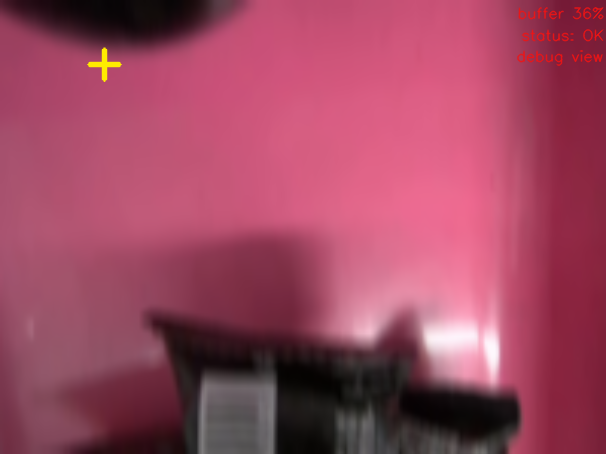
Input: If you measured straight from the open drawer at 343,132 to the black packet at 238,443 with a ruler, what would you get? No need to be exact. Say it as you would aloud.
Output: three inches
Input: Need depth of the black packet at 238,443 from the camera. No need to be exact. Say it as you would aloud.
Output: three inches
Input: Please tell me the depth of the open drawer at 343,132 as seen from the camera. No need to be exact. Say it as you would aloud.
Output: four inches
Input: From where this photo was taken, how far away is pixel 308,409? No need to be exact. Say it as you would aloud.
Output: three inches
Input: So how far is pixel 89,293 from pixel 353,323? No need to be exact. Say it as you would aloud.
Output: three inches
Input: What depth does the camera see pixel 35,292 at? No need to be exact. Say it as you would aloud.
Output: four inches
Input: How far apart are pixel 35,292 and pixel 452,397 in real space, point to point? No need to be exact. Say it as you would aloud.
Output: four inches
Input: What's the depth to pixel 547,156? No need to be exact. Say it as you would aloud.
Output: four inches
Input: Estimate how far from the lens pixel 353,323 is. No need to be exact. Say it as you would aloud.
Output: four inches
